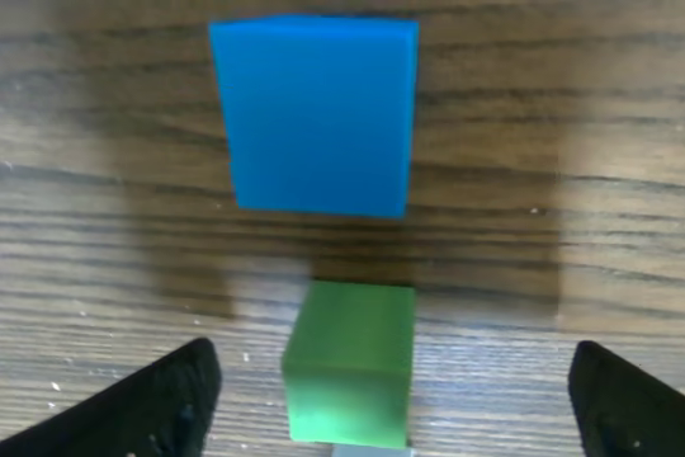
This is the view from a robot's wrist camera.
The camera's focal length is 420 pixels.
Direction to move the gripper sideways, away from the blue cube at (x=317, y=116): right.
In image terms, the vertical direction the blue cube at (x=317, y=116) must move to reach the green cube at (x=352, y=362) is down.
